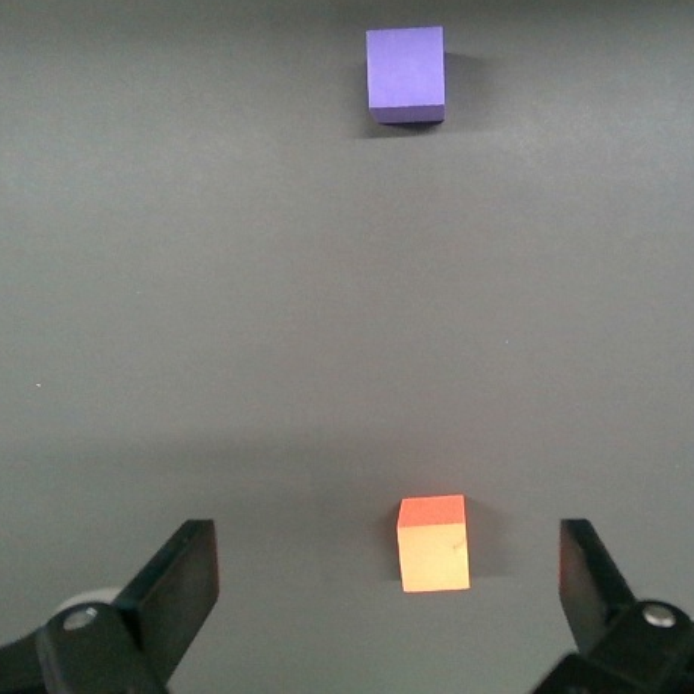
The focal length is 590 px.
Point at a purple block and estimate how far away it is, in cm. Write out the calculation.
Pixel: (405, 58)
Endpoints: (367, 77), (443, 74)
Span in the image = √((443 − 367)² + (77 − 74)²) = 76 px
Real span ≈ 6.0 cm
Distance from the camera = focal length × real span ÷ span in the image = 590 × 6.0 ÷ 76 = 46.6 cm
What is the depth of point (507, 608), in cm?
58.1
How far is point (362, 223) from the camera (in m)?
0.539
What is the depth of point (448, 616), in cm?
58.6
